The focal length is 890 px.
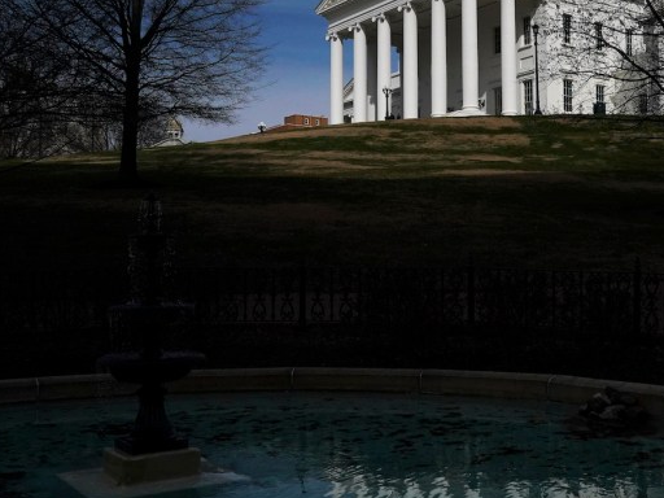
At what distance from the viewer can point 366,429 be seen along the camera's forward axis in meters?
8.90

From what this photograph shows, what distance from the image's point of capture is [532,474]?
23.5 ft

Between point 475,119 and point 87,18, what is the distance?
2983 centimetres

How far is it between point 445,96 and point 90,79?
40408 millimetres

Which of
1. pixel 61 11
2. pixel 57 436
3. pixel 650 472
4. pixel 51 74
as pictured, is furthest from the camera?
pixel 61 11

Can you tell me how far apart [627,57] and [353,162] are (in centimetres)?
1517

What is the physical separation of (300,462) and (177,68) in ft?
80.8

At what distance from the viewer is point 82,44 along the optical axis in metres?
28.0

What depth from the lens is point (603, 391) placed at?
28.5 feet

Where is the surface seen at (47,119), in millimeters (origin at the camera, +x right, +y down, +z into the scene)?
(-7000, -3245, 23301)

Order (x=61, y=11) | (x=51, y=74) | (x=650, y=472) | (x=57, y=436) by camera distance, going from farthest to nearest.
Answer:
1. (x=61, y=11)
2. (x=51, y=74)
3. (x=57, y=436)
4. (x=650, y=472)

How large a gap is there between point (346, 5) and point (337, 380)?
222 ft

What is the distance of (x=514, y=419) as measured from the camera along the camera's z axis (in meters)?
9.09

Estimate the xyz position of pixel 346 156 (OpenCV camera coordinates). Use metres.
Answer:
(0.72, -4.30, 41.32)

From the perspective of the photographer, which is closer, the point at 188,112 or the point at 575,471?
the point at 575,471

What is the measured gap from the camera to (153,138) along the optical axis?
5942 cm

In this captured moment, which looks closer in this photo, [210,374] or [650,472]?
[650,472]

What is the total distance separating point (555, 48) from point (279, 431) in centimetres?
5090

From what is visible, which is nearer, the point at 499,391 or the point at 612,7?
the point at 499,391

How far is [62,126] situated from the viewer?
28012 mm

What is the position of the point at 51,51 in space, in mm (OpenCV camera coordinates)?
(-7349, -5271, 24684)

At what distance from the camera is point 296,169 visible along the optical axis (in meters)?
36.7

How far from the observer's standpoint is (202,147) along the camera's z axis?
47.1m
